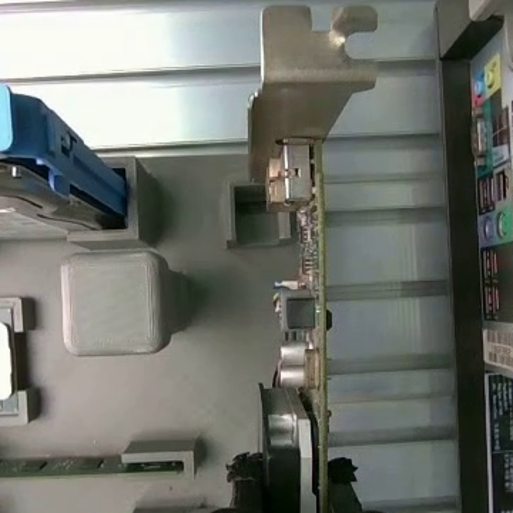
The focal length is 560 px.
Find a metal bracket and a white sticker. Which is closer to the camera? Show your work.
Metal bracket: pixel (309, 79), depth: about 11.2 cm
White sticker: pixel (499, 342), depth: about 27.2 cm
Compare the depths: 11.2 < 27.2
Closer to the camera: metal bracket
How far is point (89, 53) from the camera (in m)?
0.297
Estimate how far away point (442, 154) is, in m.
0.289
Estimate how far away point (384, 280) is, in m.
0.303
